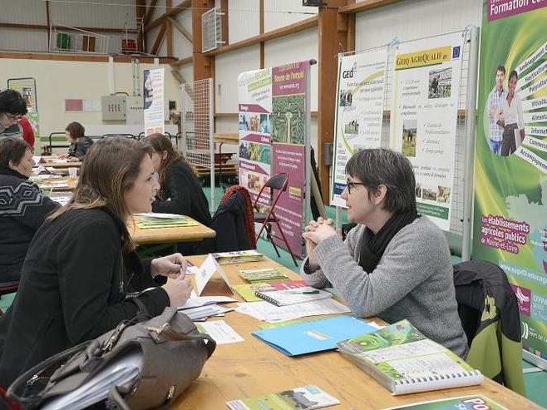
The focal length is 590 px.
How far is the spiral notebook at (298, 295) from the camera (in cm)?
210.5
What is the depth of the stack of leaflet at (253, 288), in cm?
222.5
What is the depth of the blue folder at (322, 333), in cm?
169.9
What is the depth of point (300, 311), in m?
1.951
